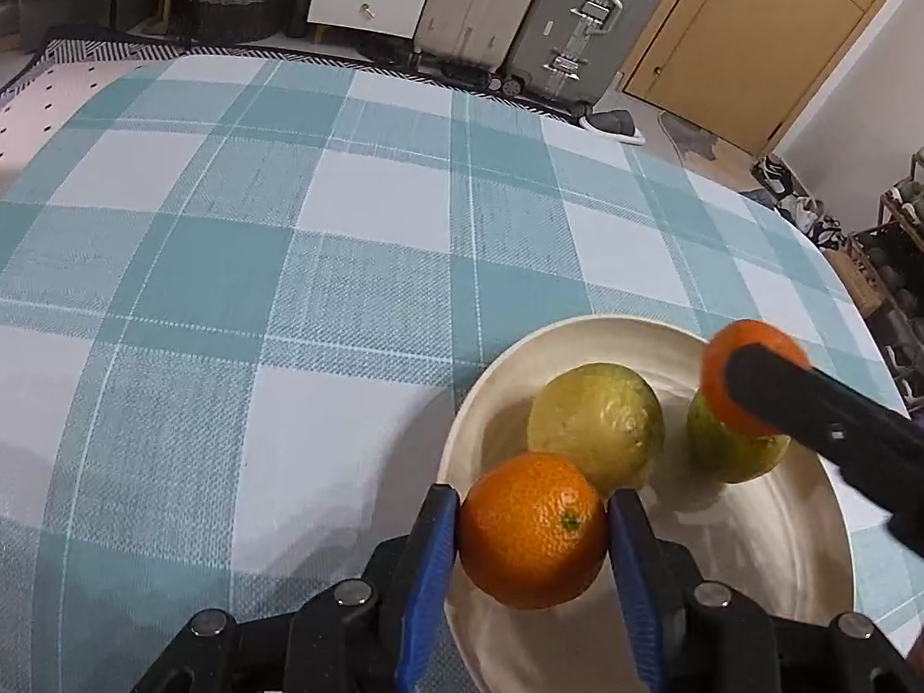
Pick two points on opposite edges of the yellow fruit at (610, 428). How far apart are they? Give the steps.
Real span ≈ 5.0 cm
Endpoints: (545, 386), (656, 458)
Apparent span = √((656 - 545)² + (458 - 386)²) = 132 px
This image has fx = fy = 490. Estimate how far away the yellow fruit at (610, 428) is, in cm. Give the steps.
Depth = focal length · real span / apparent span = 490 · 5.0 / 132 = 18.6 cm
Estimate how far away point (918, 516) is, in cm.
9.7
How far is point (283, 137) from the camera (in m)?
0.264
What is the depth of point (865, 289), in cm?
156.7
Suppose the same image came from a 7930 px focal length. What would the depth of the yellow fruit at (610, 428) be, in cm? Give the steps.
Depth = focal length · real span / apparent span = 7930 · 5.0 / 132 = 300.4 cm
